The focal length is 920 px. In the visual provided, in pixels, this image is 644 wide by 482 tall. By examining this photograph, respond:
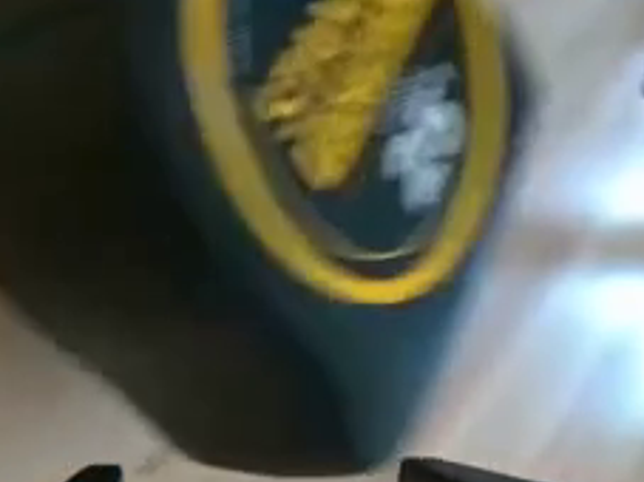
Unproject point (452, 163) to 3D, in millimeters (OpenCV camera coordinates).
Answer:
(17, -10, 131)

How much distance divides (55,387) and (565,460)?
10.49 inches

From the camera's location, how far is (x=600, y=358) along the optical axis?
0.402m

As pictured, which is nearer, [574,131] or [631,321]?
[574,131]

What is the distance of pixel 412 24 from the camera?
0.127m

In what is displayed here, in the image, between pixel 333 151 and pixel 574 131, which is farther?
pixel 574 131

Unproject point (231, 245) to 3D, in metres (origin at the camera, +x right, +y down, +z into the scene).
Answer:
(-0.010, 0.001, 0.102)

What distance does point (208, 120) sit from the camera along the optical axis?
100 mm

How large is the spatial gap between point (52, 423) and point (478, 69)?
9.0cm

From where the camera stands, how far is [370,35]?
0.395ft

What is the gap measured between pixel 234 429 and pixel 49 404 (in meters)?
0.046

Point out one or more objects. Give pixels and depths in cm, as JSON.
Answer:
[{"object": "tape measure", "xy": [242, 140], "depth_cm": 10.3}]

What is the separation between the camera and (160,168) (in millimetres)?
100

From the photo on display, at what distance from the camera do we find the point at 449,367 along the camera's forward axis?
11.23 inches

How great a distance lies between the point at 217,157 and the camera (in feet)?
0.330

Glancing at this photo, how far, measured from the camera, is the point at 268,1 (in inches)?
4.24

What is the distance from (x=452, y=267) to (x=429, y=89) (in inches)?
0.95

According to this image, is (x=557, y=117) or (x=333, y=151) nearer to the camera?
(x=333, y=151)
